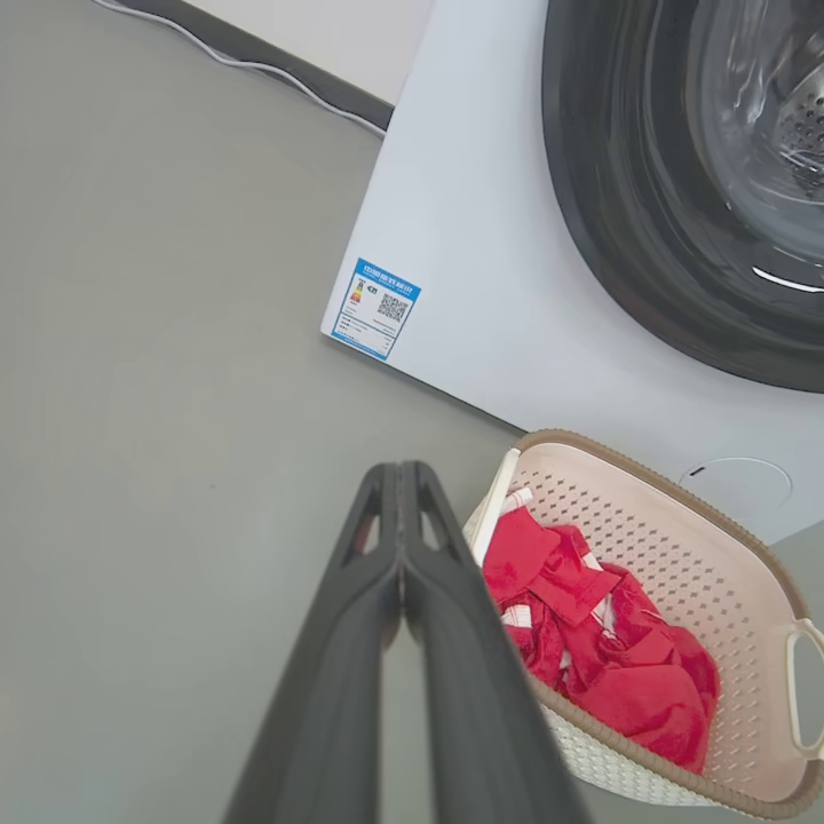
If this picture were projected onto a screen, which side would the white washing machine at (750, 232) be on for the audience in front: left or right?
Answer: right
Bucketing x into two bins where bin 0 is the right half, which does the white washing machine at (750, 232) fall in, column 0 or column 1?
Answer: column 0
